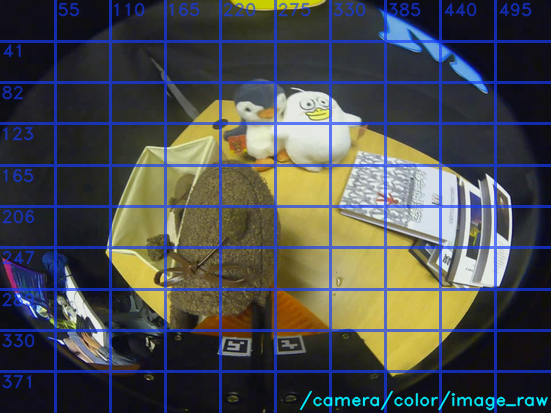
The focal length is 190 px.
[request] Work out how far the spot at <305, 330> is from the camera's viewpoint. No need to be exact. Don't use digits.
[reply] seventy-six millimetres
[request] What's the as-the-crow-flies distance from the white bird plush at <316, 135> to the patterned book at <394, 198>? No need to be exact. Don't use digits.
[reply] one hundred ninety-seven millimetres
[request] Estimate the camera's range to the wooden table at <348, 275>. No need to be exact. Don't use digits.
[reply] three hundred twenty-five millimetres
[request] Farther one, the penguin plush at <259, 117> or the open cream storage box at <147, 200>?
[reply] the open cream storage box
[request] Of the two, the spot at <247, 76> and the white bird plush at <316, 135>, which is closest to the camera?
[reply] the white bird plush at <316, 135>
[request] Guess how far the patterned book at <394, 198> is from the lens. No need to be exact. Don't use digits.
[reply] three hundred seven millimetres
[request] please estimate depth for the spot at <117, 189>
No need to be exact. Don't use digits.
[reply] seven hundred thirteen millimetres
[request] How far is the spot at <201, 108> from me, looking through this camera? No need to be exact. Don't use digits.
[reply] seven hundred eighty-five millimetres
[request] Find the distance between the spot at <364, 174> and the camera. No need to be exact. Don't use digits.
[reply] three hundred fifty-six millimetres
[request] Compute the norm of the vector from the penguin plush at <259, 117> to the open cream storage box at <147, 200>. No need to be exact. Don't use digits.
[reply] three hundred seventeen millimetres
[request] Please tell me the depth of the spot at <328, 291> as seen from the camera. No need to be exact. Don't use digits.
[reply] three hundred twenty-two millimetres
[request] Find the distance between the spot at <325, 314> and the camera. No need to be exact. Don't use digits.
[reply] three hundred five millimetres
